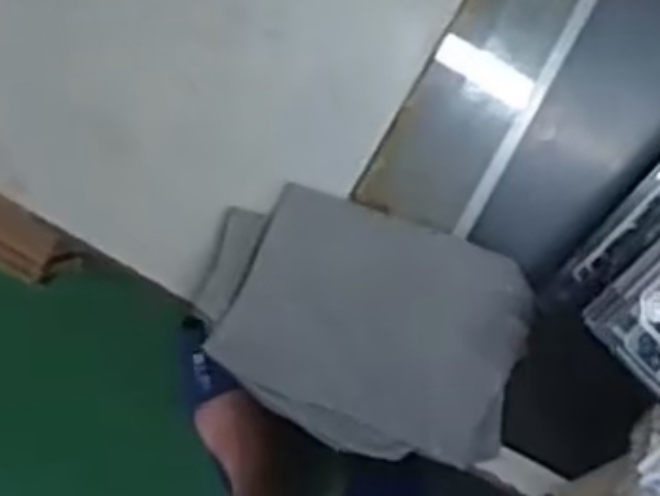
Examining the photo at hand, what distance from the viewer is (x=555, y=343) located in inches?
23.55

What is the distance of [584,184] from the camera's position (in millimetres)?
613

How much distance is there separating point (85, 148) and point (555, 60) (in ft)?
0.772

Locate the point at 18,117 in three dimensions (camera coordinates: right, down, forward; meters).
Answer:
(-0.151, -0.062, 0.593)

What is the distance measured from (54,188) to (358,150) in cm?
15.0

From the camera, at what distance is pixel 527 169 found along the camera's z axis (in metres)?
0.606

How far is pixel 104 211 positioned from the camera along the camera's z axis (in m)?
0.595

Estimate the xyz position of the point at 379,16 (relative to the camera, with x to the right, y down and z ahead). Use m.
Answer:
(0.025, -0.113, 0.602)

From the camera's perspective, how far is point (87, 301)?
1389 millimetres

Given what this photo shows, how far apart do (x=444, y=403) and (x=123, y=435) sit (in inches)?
34.55

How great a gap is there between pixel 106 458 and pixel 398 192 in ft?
3.008

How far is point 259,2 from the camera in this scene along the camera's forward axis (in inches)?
23.63

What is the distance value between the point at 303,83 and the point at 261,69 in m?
0.022

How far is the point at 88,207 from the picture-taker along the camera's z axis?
0.595 m

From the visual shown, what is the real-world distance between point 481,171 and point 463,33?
68 millimetres

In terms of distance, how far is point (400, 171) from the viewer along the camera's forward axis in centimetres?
60.3

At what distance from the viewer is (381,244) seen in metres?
0.601

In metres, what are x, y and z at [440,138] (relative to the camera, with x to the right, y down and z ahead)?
(0.055, -0.054, 0.603)
